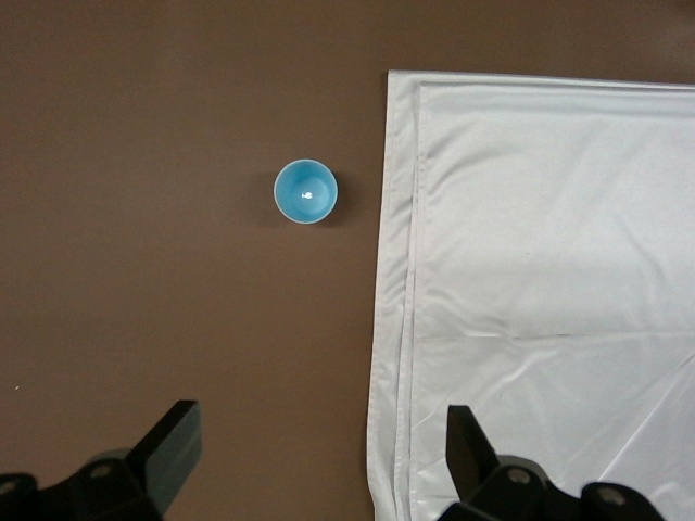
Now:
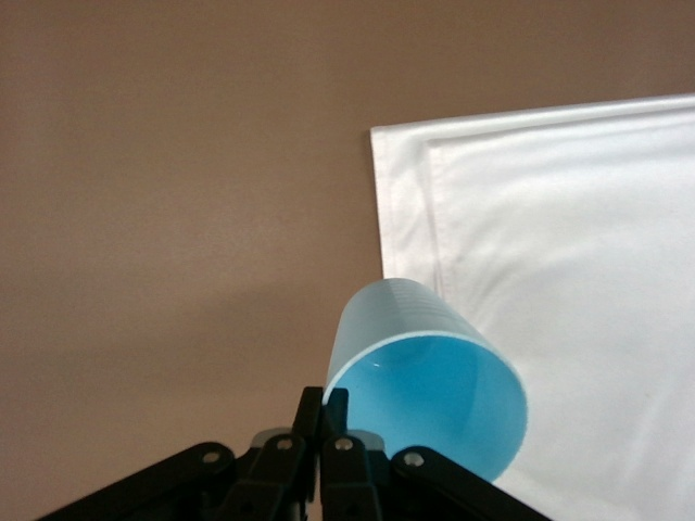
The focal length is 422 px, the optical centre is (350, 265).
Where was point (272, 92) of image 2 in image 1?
[331, 40]
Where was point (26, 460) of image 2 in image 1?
[146, 249]
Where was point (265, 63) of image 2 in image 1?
[330, 22]
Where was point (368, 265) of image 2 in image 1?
[375, 153]
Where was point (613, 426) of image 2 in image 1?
[507, 270]
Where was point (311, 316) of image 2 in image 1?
[337, 180]
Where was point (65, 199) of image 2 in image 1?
[195, 87]
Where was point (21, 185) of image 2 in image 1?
[168, 74]
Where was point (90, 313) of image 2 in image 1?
[200, 161]
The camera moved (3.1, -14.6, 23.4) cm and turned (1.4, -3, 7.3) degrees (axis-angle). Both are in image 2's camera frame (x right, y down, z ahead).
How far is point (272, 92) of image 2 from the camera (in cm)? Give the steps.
In image 1: (331, 40)
Lens distortion: small
Corrected for the turn = (331, 40) rotated by (-1.4, 3, -7.3) degrees = (326, 56)
Disparity in x = 326 − 272 = 54 px
Pixels from centre = 326 − 350 = -24 px
Depth = (focal length × move right − pixels from centre × move ahead) ÷ disparity = (422 × 3.1 − (-24) × 23.4) ÷ 54 = (1308.2 − (-561.6)) ÷ 54 = 1869.8 ÷ 54 = 34.6 cm
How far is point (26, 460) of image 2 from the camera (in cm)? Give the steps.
In image 1: (146, 249)
Lens distortion: small
Corrected for the turn = (146, 249) rotated by (-1.4, 3, -7.3) degrees = (173, 284)
Disparity in y = 284 − 460 = -176 px
Pixels from centre = 284 − 265 = 19 px
Depth = (focal length × move down − pixels from centre × move ahead) ÷ disparity = (422 × (-14.6) − 19 × 23.4) ÷ (-176) = (-6161.2 − 444.6) ÷ (-176) = -6605.8 ÷ (-176) = 37.5 cm
